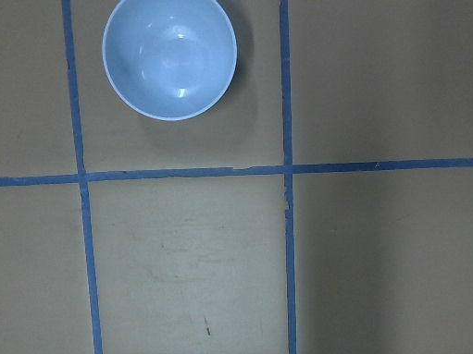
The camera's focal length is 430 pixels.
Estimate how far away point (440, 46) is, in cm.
47.3
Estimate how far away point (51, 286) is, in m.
0.526
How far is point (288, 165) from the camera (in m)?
0.497
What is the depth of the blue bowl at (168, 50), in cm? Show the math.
Physical size ≈ 13.3 cm
Edges: (103, 60), (235, 60)
Apparent size = 235 - 103 = 132 px
Depth = focal length * physical size / apparent size = 430 * 13.3 / 132 = 43.3 cm
